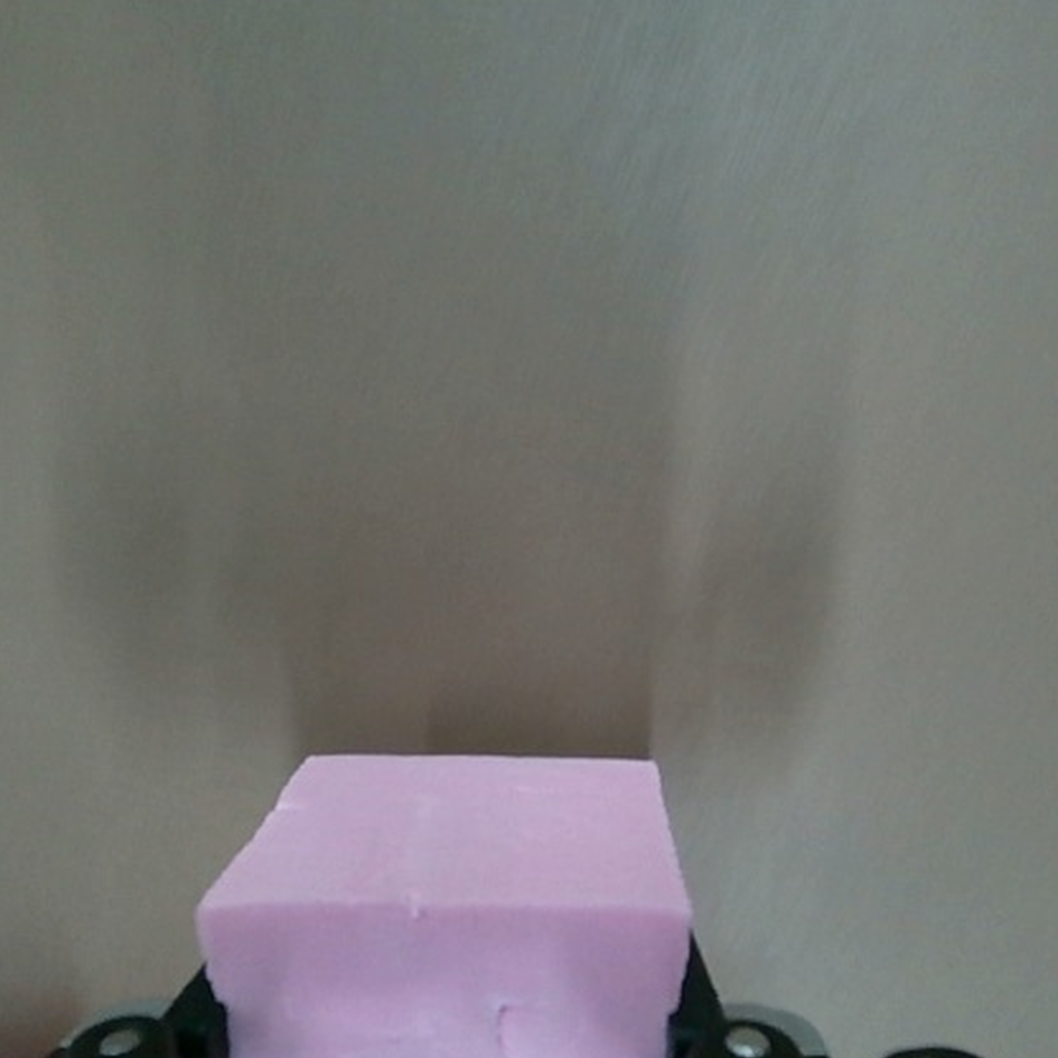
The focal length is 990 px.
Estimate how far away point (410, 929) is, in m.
0.12
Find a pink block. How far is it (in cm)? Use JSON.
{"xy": [448, 934], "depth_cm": 11.7}
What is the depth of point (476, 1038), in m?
0.12
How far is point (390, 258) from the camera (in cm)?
17.9
